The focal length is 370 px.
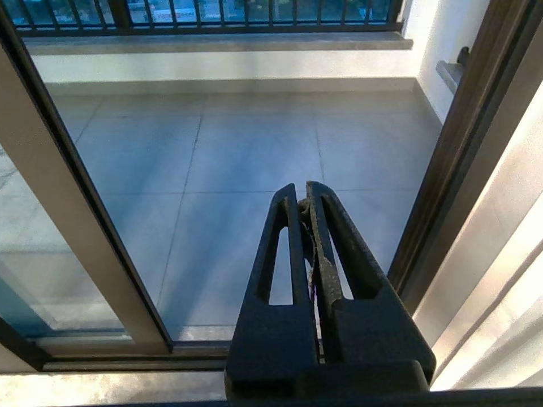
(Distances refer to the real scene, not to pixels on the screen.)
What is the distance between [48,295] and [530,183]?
1037 mm

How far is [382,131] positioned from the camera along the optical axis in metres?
1.822

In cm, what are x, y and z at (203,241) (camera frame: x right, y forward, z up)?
(-25.6, 136.7, -14.4)

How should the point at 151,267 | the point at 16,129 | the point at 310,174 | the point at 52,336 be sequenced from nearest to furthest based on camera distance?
the point at 16,129 < the point at 52,336 < the point at 151,267 < the point at 310,174

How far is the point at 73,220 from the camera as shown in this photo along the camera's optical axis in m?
0.657

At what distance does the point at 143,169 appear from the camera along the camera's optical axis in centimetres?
164.1

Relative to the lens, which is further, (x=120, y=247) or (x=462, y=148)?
(x=120, y=247)

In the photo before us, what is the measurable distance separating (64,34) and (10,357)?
5.520 feet

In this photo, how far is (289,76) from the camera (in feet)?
6.735

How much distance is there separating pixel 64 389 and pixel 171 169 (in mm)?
941

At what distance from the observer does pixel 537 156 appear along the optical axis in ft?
1.362

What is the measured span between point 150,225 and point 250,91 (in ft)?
3.444

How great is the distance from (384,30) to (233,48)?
0.846 meters

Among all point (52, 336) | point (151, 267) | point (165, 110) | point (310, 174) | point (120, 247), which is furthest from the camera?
point (165, 110)

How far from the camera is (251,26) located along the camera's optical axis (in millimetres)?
1963

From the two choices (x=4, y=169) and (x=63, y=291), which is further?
(x=63, y=291)

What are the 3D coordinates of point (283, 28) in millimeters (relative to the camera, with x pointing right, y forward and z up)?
(64, 1976, 955)

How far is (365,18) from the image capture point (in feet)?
6.532

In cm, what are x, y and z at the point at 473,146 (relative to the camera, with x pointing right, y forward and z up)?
(28.2, 50.3, 7.9)

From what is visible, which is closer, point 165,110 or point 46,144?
point 46,144

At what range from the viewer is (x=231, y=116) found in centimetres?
191.4

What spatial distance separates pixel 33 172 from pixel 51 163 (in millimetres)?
42

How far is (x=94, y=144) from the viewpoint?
176.2cm
